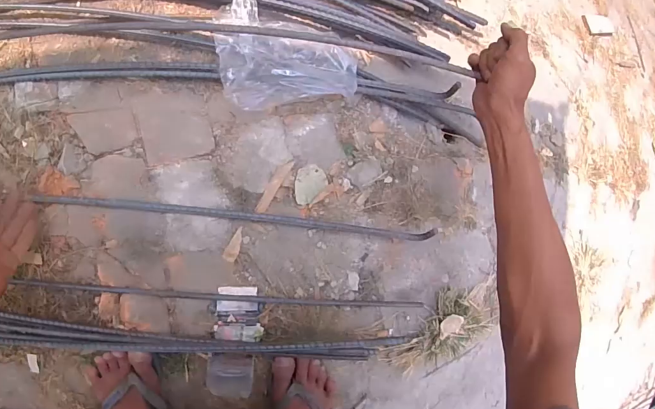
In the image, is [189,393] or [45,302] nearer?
[45,302]

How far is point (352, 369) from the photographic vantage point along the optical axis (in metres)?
0.618

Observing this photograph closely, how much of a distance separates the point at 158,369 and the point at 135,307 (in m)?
0.105

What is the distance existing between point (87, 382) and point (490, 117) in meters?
0.667

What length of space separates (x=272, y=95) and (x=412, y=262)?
34.8cm

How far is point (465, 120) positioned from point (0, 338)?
83.8cm

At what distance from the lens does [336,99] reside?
0.577m

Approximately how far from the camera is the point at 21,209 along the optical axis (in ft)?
1.182

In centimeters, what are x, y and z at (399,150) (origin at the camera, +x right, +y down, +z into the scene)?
(11.5, -8.5, 60.7)

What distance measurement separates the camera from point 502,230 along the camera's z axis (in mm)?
403

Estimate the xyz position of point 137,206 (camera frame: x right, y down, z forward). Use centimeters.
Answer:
(-25.7, -0.1, 49.2)

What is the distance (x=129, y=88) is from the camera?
0.487 m

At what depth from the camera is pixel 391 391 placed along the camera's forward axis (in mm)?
646

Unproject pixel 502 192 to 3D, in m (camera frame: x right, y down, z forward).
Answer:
(0.197, -0.018, 0.406)

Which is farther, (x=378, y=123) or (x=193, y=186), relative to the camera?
(x=378, y=123)

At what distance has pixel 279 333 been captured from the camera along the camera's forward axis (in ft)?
1.839

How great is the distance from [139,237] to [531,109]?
741mm

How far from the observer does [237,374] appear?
547mm

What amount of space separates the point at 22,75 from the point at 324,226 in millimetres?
509

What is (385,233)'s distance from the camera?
2.010 ft
